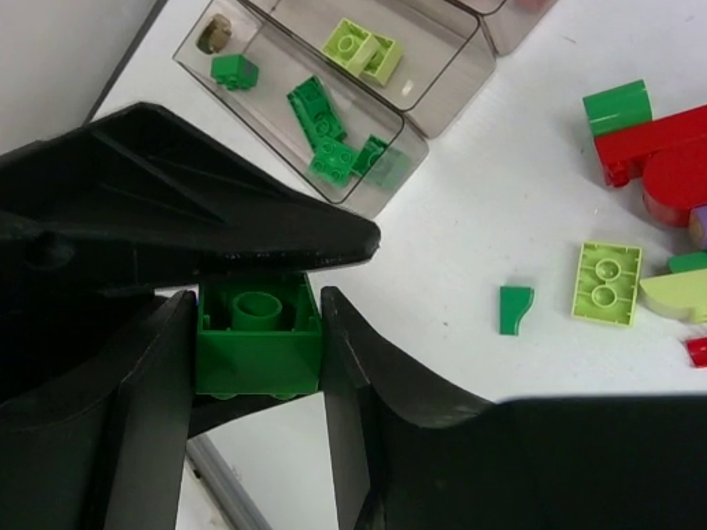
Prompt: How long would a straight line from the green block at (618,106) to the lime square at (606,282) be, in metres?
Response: 0.104

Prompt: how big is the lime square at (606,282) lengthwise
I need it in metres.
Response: 0.047

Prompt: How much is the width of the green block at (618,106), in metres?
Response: 0.023

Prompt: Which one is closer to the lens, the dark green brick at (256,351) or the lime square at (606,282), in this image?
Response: dark green brick

